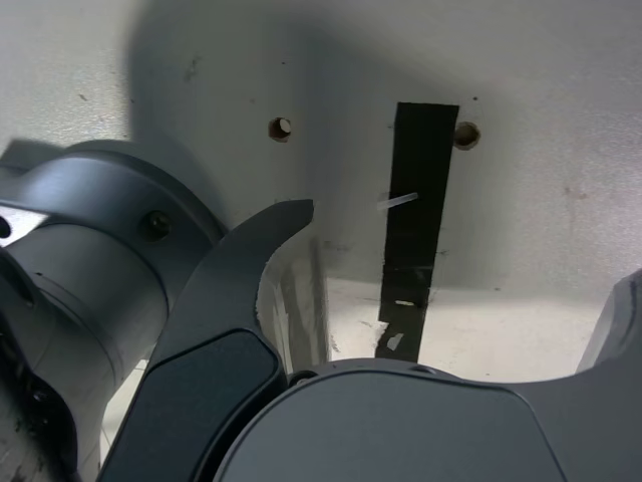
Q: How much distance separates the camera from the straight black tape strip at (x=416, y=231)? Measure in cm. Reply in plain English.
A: The straight black tape strip at (x=416, y=231) has a depth from the camera of 15.4 cm.
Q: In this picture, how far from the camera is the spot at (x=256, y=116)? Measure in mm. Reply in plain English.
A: The spot at (x=256, y=116) has a depth from the camera of 143 mm.
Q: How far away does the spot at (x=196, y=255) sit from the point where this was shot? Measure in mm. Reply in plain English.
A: From the lens, the spot at (x=196, y=255) is about 162 mm away.
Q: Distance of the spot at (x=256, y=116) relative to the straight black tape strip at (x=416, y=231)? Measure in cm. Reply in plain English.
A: Going straight from the straight black tape strip at (x=416, y=231) to the spot at (x=256, y=116) covers 7.5 cm.
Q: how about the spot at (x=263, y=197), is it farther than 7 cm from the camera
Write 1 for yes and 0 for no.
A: 1
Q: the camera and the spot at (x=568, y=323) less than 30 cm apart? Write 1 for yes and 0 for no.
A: 1
